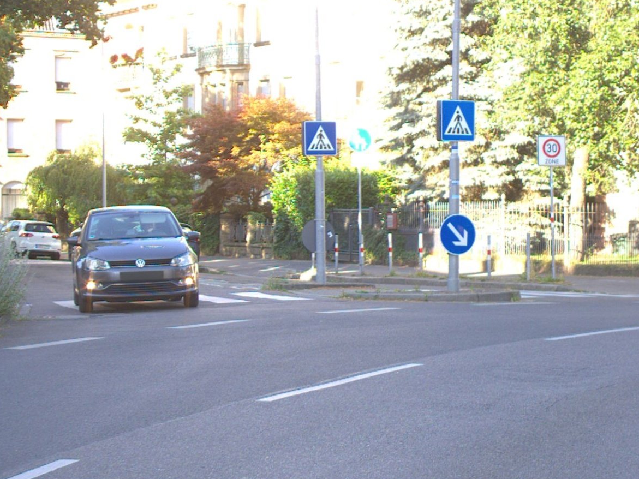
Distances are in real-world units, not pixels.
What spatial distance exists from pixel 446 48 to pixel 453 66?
105 cm

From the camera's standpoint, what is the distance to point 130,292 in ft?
82.6

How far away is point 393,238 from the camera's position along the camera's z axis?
164ft

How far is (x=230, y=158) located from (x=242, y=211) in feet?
7.47

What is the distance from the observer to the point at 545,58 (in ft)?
141

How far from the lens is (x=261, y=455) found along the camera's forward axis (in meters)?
10.4

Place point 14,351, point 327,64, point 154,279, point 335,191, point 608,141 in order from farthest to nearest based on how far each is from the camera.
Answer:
point 327,64 > point 335,191 > point 608,141 > point 154,279 > point 14,351

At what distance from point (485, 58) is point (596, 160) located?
3.30m

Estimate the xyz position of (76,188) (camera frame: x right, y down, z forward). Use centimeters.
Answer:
(-999, -208, 7663)

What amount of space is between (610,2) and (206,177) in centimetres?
3458

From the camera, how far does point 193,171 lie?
7271 cm

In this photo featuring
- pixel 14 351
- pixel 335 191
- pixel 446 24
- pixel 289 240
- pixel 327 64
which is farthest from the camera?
pixel 327 64

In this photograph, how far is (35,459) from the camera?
997 centimetres

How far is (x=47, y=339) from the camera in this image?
19119 millimetres

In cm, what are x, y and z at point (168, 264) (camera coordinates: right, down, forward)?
(-205, 34, 2527)

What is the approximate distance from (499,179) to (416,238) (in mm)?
3160

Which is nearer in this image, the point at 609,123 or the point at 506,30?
the point at 609,123

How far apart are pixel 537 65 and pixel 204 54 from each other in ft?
116

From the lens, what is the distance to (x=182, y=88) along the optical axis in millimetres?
73374

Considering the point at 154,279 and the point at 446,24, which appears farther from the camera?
the point at 446,24

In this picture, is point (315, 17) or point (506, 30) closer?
point (506, 30)

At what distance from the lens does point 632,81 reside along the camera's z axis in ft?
128

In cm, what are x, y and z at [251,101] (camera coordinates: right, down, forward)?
(-273, -557, 7570)
